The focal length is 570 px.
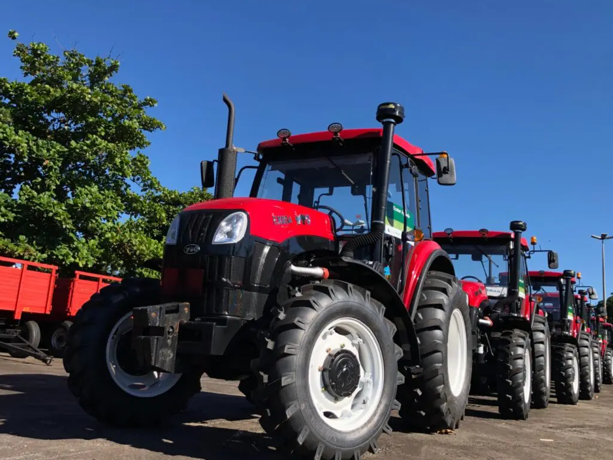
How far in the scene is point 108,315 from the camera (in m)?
4.72

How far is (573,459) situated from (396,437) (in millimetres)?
1490

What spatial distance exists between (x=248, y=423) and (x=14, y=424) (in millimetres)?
1975

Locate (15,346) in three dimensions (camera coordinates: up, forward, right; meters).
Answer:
(-2.29, 11.24, -5.74)

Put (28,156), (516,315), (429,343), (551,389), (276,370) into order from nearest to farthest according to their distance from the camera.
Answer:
(276,370) < (429,343) < (516,315) < (551,389) < (28,156)

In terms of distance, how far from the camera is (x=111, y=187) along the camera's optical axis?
18796 mm

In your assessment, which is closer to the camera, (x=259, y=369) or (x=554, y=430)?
(x=259, y=369)

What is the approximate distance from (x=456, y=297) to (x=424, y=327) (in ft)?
2.31

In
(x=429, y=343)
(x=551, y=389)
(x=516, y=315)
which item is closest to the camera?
(x=429, y=343)

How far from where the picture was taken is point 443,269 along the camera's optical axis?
642cm

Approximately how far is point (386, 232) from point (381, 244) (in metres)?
0.25

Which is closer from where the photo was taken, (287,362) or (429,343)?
(287,362)

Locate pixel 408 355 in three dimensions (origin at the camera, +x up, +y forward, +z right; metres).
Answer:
(-1.05, 4.80, 0.85)

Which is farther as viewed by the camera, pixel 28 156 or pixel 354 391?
pixel 28 156

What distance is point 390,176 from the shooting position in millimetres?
5538

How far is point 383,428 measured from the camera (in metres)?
4.04

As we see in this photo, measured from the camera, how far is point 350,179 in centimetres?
539

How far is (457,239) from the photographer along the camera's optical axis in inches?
388

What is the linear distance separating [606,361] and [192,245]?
2001cm

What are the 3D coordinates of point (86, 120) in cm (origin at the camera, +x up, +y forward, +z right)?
(358, 1856, -719)

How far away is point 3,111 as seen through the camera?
16812mm

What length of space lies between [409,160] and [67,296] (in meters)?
11.0

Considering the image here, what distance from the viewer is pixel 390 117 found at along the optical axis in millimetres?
4910
